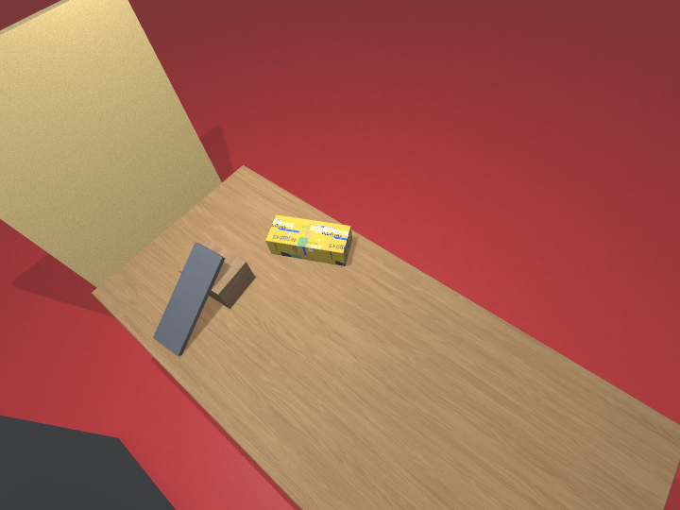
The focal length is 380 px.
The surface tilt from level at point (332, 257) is 90°.
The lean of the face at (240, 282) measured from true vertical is 0°.
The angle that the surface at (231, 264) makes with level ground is 0°.
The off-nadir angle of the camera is 32°.
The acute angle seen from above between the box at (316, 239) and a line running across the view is 14°.
